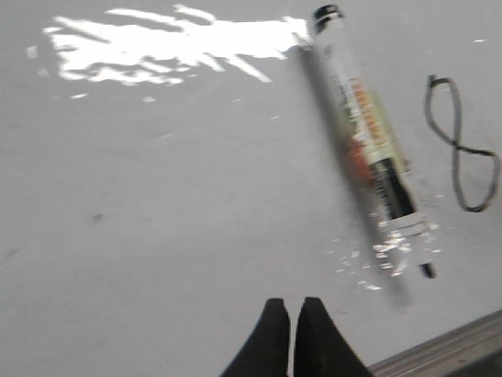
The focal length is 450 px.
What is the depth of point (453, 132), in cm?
26.1
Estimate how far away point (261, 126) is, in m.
0.202
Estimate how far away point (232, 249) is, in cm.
18.6
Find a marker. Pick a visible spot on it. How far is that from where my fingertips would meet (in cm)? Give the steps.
Where the fingertips would meet: pixel (292, 331), depth ~ 11.6 cm
Marker: pixel (378, 161), depth ~ 21.1 cm
Forward = object depth - fingertip depth = 21.1 - 11.6 = 9.5 cm
Right of the fingertips ~ 4.0 cm
Down from the fingertips ~ -5.2 cm
Total distance = sqrt(forward**2 + right**2 + down**2) = sqrt(9.5**2 + 4.0**2 + (-5.2)**2) = 11.5 cm
